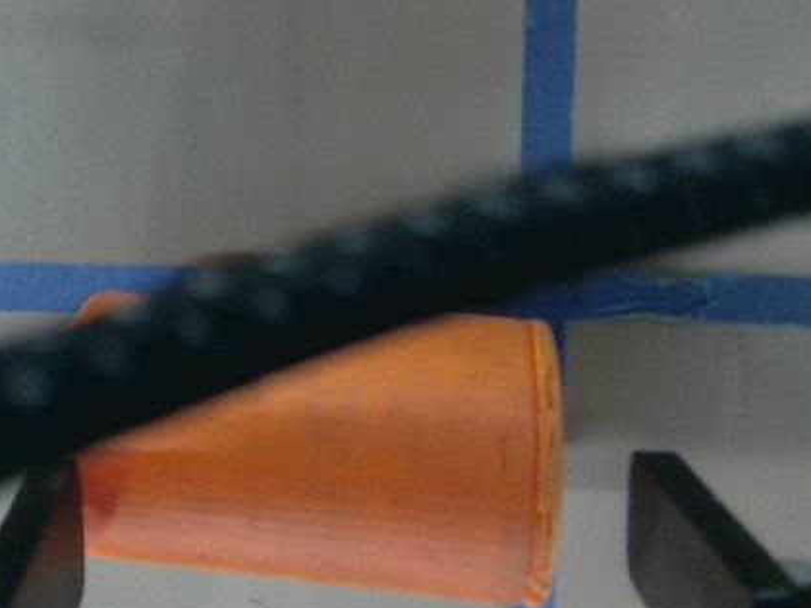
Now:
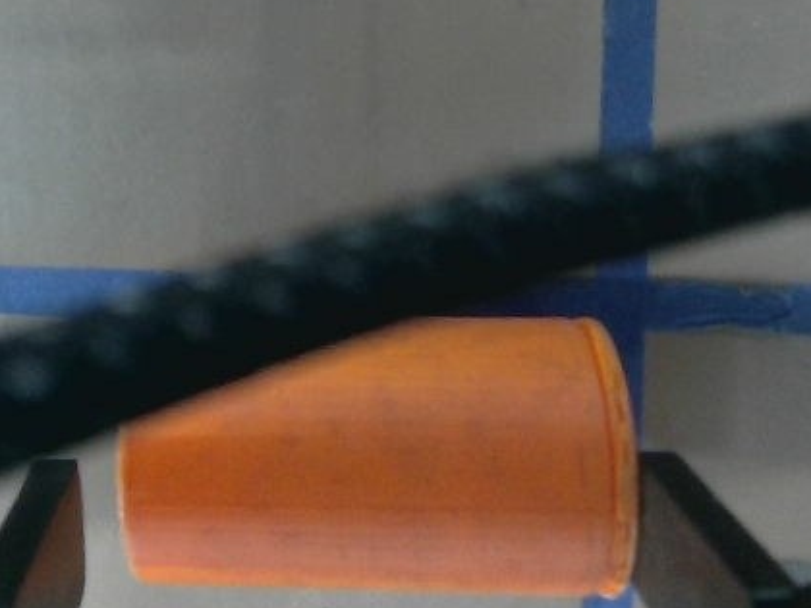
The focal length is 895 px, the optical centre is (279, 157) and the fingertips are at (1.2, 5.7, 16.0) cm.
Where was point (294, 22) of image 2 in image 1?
[216, 12]
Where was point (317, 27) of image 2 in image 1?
[239, 18]
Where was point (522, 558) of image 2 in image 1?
[441, 550]
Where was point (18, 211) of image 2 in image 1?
out of view
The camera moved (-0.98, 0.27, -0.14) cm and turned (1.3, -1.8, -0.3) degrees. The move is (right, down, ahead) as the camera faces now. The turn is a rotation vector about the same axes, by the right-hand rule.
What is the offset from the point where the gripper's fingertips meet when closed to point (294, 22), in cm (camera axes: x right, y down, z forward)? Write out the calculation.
Match in image 1: (216, 12)
Lens distortion: small
With the camera's turn undone = (216, 12) rotated by (-1.3, 1.8, 0.3) degrees = (245, 33)
Parallax in x = 245 − 294 = -49 px
Pixels from centre = 245 − 279 = -34 px
Depth = (focal length × move right − pixels from centre × move ahead) ÷ parallax = (895 × (-0.98) − (-34) × (-0.14)) ÷ (-49) = (-877.1 − 4.76) ÷ (-49) = -881.86 ÷ (-49) = 18.0 cm
Right of the camera = (x − centre x) × depth ÷ focal length = (294 − 279) × 18.0 ÷ 895 = 0.3 cm
Down from the camera = (y − centre y) × depth ÷ focal length = (22 − 157) × 18.0 ÷ 895 = -2.7 cm
Offset = (right, down, depth) − fingertips = (0.3, -2.7, 18.0) − (1.2, 5.7, 16.0) = (-0.9, -8.4, 2.0) cm
Is that point where the fingertips would close? no
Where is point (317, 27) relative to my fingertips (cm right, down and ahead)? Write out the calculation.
Match in image 1: (239, 18)
Lens distortion: small
With the camera's turn undone = (239, 18) rotated by (-1.3, 1.8, 0.3) degrees = (268, 39)
Parallax in x = 268 − 317 = -49 px
Pixels from centre = 268 − 279 = -11 px
Depth = (focal length × move right − pixels from centre × move ahead) ÷ parallax = (895 × (-0.98) − (-11) × (-0.14)) ÷ (-49) = (-877.1 − 1.54) ÷ (-49) = -878.64 ÷ (-49) = 17.9 cm
Right of the camera = (x − centre x) × depth ÷ focal length = (317 − 279) × 17.9 ÷ 895 = 0.8 cm
Down from the camera = (y − centre y) × depth ÷ focal length = (27 − 157) × 17.9 ÷ 895 = -2.6 cm
Offset = (right, down, depth) − fingertips = (0.8, -2.6, 17.9) − (1.2, 5.7, 16.0) = (-0.4, -8.3, 1.9) cm
Is that point where the fingertips would close? no
